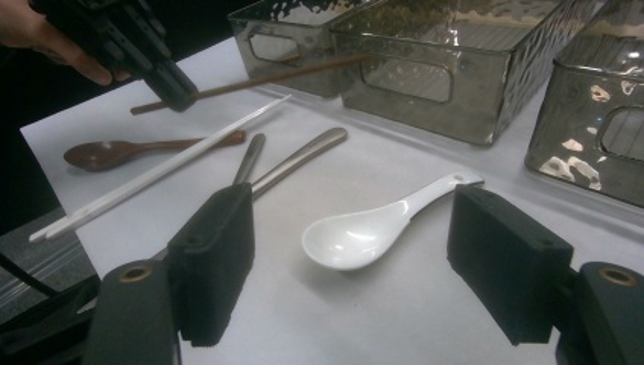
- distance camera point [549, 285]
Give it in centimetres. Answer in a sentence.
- Point [549, 285] sits about 6.7 cm away.
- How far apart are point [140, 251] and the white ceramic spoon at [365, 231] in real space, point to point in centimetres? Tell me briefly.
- Somewhere around 16.1 cm.
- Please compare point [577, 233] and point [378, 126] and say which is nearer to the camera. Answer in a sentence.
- Point [577, 233] is nearer.
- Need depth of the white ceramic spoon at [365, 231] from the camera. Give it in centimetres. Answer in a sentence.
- It's 20.2 cm away.
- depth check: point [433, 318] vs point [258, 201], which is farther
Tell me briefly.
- point [258, 201]
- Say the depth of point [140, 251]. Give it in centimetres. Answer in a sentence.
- That's 23.6 cm.
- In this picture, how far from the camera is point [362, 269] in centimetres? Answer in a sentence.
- It's 19.5 cm away.
